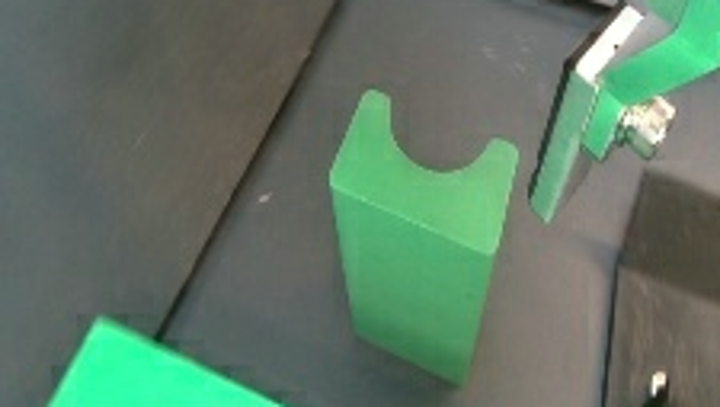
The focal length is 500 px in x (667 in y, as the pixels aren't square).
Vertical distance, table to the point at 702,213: 0.032m
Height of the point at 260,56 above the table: 0.026m
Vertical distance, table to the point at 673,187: 0.036m
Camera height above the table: 0.241m
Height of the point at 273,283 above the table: 0.000m
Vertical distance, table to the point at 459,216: 0.100m
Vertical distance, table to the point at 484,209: 0.100m
